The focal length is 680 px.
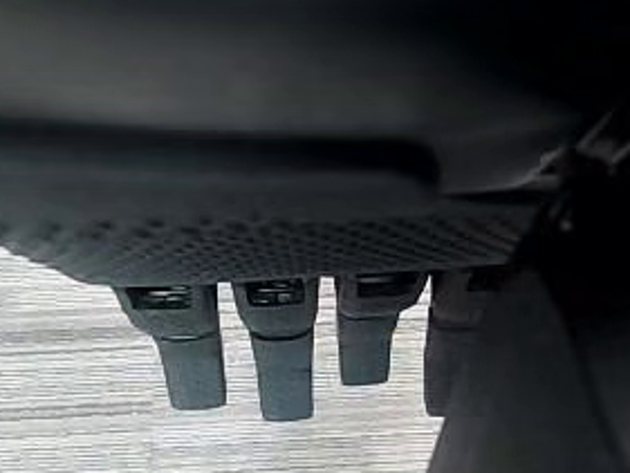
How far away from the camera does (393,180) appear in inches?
2.52

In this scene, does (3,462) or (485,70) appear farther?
(3,462)

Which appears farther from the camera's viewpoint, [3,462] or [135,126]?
[3,462]

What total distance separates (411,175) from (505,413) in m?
0.024

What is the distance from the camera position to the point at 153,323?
5.04 inches

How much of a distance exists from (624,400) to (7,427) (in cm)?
64.2

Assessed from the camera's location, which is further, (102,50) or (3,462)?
(3,462)

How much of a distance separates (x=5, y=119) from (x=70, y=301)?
62.4 cm

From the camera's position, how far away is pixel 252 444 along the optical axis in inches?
22.92

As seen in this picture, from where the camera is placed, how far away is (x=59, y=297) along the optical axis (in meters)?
0.645

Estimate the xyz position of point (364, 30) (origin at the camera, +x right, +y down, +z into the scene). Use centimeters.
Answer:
(0.4, -1.5, 5.3)

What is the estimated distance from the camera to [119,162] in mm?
62

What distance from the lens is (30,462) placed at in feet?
1.914

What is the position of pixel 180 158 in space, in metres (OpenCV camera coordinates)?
(-0.012, -0.007, 0.062)

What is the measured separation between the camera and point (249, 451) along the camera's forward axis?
58.0 centimetres

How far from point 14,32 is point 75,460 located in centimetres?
60.5

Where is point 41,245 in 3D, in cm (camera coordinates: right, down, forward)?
(-3.2, 0.1, 8.0)

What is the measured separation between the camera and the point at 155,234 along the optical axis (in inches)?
3.04

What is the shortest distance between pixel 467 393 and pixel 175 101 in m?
0.040

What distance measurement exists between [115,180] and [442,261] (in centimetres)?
4.0

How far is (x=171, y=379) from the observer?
159mm
